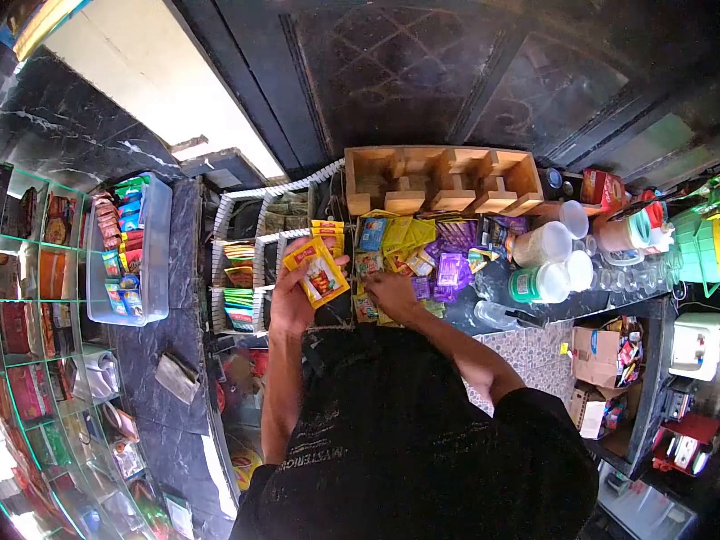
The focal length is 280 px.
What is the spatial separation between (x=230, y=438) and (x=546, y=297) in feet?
3.981

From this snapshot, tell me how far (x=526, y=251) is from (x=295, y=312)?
0.564 m

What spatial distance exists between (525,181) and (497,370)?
452mm

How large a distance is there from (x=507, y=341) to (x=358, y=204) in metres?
1.283

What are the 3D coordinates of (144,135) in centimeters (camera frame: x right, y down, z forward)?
(-40.4, -25.5, 35.4)

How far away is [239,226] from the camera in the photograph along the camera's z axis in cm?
68.7

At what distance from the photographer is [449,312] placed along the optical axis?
2.165ft

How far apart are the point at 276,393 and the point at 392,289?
0.304 m

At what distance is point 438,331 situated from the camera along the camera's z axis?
491 mm

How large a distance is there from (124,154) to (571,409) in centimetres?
249.0

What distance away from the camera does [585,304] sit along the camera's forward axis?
2.159 feet

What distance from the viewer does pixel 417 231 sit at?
615 mm

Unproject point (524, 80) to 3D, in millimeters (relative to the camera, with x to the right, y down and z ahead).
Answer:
(388, -438, 443)

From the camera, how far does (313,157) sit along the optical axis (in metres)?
0.595

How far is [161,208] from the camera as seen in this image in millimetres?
485

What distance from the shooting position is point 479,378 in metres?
0.422

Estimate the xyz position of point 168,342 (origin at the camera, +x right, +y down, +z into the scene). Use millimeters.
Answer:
(-427, 164, 492)

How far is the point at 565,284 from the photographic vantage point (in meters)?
0.514
